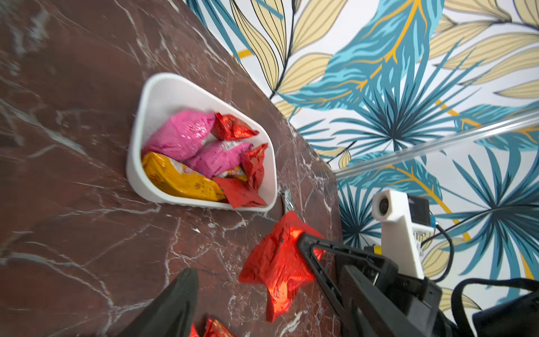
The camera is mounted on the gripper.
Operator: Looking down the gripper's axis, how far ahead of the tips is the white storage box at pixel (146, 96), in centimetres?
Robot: 16.6cm.
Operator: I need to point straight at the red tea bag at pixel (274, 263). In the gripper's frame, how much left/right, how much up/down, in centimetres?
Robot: 0.5cm to the right and 7.4cm down.
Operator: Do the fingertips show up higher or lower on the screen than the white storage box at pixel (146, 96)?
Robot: Lower.
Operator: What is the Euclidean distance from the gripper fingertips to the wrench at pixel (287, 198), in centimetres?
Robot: 40.1cm.
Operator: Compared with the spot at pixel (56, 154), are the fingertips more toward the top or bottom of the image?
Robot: Bottom.
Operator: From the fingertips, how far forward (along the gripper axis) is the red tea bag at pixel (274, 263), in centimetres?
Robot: 6.4cm.
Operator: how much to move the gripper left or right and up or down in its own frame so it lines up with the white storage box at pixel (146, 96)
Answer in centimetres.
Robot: 14.1cm to the left and 5.9cm up.
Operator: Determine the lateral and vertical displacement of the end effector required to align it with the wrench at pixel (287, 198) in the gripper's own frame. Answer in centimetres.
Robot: 4.8cm to the right and 20.1cm down.
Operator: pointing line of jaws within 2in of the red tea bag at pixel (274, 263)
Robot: Nope.
